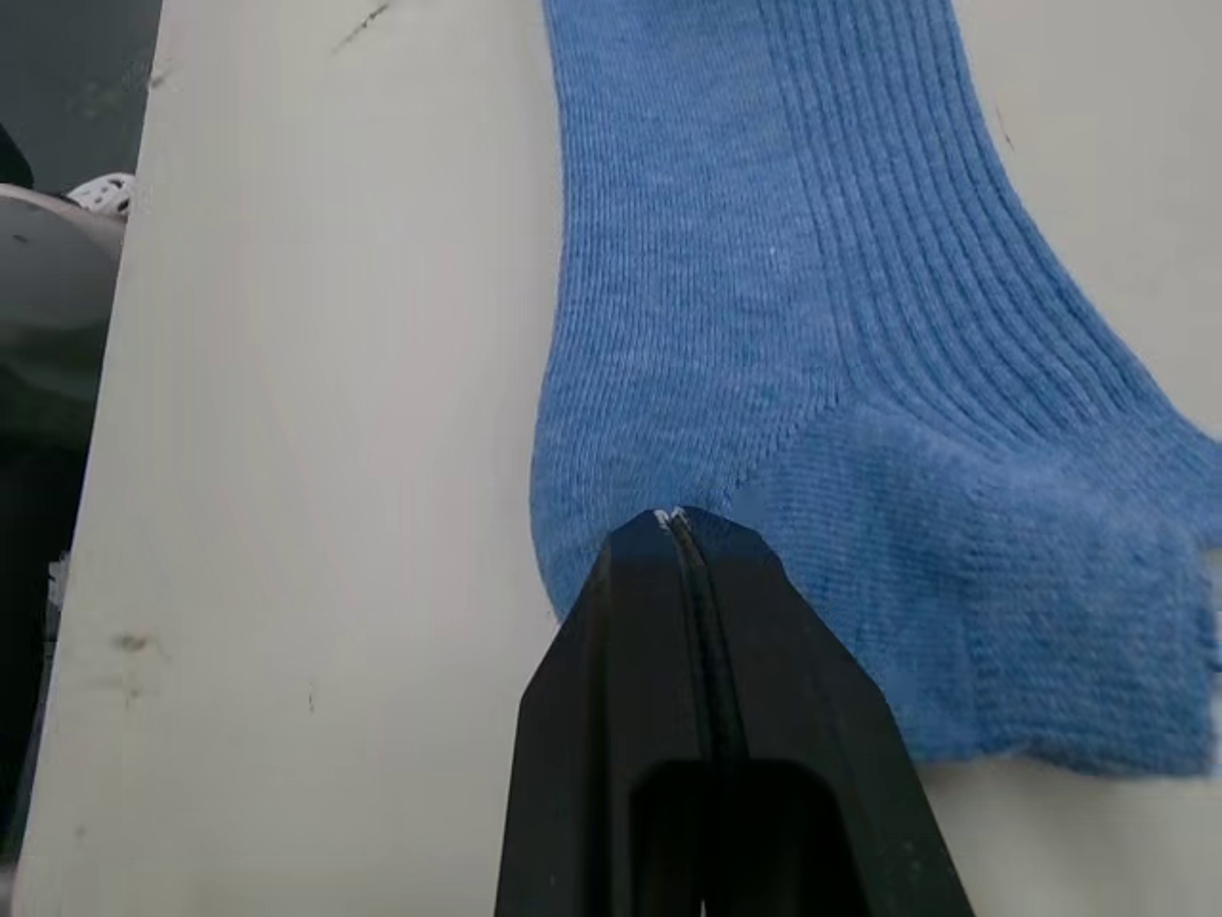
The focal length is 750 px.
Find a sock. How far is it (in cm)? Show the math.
Position in the image: (825, 342)
Opposite edges: (547, 371), (1157, 390)
Span in the image = √((1157 − 547)² + (390 − 371)²) = 610 px
Actual span ≈ 8.2 cm
Depth = focal length × actual span / span in the image = 750 × 8.2 / 610 = 10.1 cm
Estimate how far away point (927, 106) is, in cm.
12.2
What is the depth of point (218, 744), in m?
0.106
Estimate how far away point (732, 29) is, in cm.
13.4
